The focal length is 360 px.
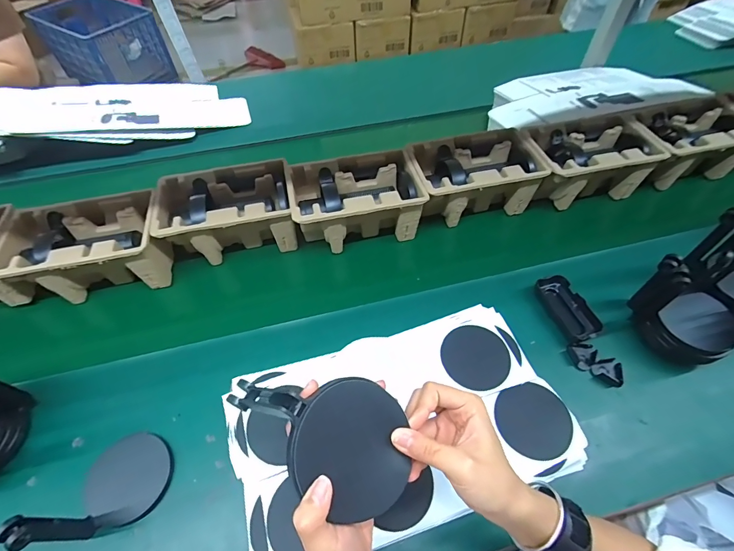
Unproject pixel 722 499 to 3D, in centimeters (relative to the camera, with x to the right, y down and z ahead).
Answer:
(71.6, 45.0, 73.1)

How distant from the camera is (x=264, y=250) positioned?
2.204 ft

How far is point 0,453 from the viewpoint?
45.5 cm

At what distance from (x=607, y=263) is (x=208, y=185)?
2.394 feet

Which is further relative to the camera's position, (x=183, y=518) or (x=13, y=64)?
(x=13, y=64)

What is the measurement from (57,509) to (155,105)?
2.873 ft

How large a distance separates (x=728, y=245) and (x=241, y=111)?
3.470 feet

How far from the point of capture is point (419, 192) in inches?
24.08

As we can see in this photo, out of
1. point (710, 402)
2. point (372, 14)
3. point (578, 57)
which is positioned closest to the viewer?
point (710, 402)

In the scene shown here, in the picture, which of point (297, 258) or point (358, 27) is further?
point (358, 27)

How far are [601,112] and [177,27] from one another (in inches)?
43.36

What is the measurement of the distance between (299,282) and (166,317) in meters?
0.26

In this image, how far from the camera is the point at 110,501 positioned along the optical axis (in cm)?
43.4

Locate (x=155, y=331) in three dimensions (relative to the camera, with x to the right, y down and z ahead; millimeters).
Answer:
(-414, 110, 708)

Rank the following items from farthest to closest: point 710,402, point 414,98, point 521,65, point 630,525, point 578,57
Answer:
point 414,98
point 521,65
point 578,57
point 630,525
point 710,402

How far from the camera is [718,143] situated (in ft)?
2.24

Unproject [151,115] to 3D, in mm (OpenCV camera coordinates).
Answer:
(-530, -394, 891)

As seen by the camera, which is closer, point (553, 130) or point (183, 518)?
point (183, 518)

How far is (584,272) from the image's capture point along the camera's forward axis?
673mm

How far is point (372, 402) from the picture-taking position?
0.29 m

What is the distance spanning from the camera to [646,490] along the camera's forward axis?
0.44 metres

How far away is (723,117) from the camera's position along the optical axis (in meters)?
0.78

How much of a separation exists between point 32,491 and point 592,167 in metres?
0.94
